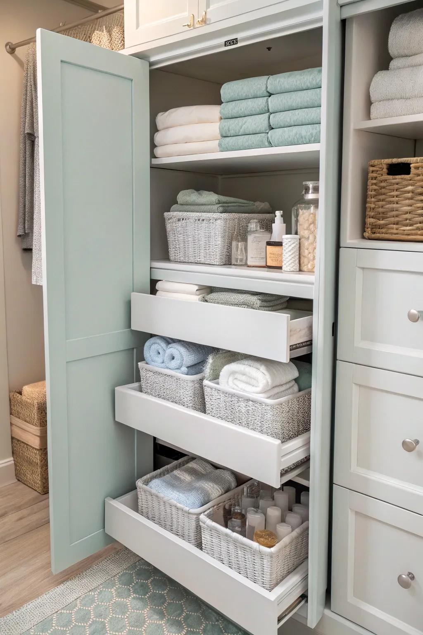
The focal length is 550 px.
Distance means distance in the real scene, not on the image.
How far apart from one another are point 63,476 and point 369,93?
1454 mm

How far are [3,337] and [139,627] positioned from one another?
135 cm

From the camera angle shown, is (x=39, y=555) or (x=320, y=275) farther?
(x=39, y=555)

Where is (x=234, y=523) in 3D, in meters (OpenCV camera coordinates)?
(0.07, 0.61, 1.63)

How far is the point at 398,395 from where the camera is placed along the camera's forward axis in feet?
4.46

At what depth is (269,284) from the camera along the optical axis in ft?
5.10

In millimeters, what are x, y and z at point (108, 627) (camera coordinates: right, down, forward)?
(-309, 927, 1637)

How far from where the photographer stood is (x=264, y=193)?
208cm

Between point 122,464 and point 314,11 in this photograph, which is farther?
point 122,464

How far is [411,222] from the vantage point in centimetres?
132

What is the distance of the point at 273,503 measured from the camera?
1.71 metres

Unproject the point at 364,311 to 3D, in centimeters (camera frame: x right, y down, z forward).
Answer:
(39, -2, 141)

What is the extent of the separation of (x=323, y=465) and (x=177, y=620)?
69 cm

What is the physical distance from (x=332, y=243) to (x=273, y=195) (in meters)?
0.69

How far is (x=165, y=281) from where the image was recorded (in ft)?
6.15

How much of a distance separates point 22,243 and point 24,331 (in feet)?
1.33

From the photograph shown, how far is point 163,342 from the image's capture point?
182 centimetres

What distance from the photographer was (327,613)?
1559mm

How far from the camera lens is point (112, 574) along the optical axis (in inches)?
73.9

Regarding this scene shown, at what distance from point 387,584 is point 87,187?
1426 millimetres

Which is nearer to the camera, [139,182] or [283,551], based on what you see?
[283,551]
